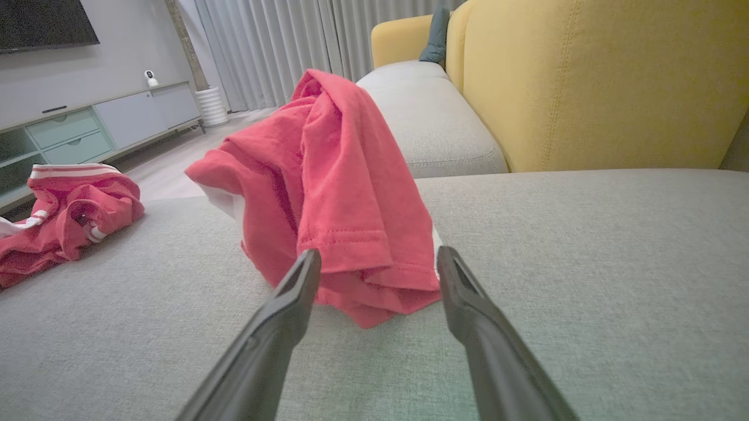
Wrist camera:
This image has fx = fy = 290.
Question: narrower than 3 in, the garment at column 305, row 174? (Y/N)
Answer: N

Question: Say the depth of the garment at column 305, row 174. (Unit: inches) A rough figure will do. Answer in a sentence.
Answer: The garment at column 305, row 174 sits 6 in from the camera.

Question: Straight-line distance, the yellow backrest at column 601, row 83 to the garment at column 305, row 174? (Unit: inches) A rough figure will do. Answer in a sentence.
Answer: Taking depth into account, the yellow backrest at column 601, row 83 and the garment at column 305, row 174 are 18 in apart.

